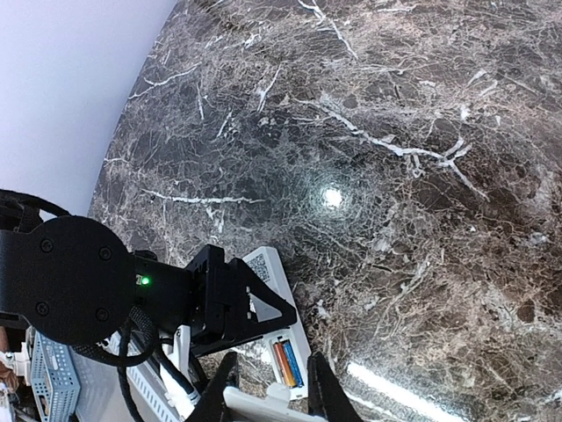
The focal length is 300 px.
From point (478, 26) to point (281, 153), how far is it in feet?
0.834

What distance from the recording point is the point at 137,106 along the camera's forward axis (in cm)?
59.6

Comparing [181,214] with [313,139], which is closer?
[313,139]

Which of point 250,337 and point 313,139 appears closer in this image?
point 250,337

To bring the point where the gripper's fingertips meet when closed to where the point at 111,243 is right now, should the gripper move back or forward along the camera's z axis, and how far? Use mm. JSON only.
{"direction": "forward", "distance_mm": 25}

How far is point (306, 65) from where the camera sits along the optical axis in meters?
0.328

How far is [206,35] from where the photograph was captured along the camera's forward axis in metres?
0.488

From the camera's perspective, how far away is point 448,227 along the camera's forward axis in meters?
0.210

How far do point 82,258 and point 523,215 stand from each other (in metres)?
0.280

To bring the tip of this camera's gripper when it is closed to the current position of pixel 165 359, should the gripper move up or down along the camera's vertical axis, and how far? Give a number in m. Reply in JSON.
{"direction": "down", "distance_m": 0.048}

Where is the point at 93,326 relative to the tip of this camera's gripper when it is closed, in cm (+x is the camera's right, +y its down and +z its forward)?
(-7.7, -0.3, 1.4)

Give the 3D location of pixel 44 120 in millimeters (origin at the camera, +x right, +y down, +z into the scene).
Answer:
(-536, -215, 544)

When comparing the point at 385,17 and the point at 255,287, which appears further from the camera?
the point at 385,17

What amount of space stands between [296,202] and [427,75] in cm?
18.2

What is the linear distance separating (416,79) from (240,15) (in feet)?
1.129

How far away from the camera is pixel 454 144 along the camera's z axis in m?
0.216

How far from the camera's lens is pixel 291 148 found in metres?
0.317

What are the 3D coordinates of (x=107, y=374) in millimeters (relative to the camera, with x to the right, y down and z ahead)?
(-331, 327, 480)

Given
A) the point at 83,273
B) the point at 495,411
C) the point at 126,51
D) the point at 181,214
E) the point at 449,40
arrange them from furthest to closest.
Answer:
1. the point at 126,51
2. the point at 181,214
3. the point at 449,40
4. the point at 495,411
5. the point at 83,273

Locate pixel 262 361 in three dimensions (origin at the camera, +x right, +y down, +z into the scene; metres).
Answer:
(-0.010, 0.155, 0.286)

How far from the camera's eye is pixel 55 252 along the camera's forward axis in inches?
4.06

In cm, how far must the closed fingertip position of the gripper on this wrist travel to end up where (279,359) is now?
18.1

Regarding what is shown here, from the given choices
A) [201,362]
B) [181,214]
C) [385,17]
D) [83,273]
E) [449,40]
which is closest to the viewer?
[83,273]

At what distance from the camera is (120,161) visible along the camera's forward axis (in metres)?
0.587

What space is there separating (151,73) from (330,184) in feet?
1.773

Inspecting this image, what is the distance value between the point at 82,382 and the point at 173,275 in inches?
25.99

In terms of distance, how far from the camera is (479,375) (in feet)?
0.551
